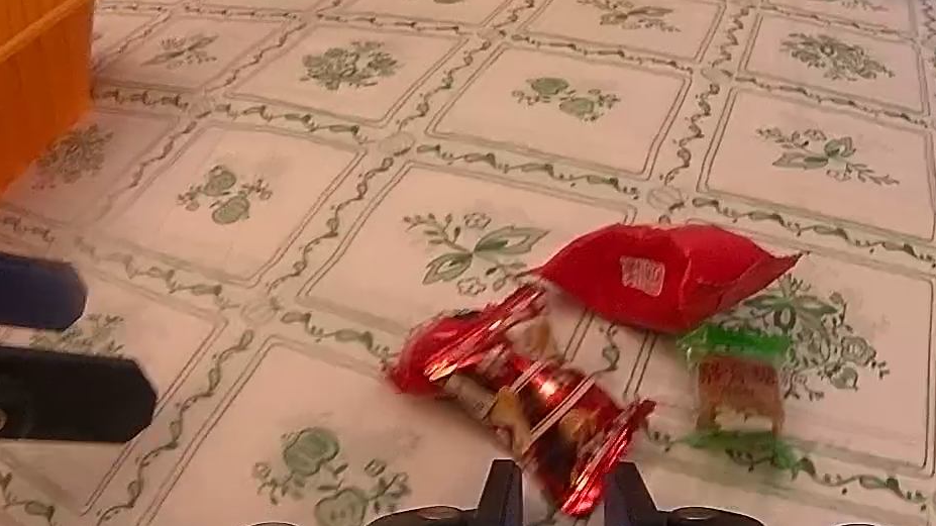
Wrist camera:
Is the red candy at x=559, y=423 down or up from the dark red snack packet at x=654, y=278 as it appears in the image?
Down
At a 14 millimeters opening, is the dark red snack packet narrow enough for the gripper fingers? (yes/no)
No
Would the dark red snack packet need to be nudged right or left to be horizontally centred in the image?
Left
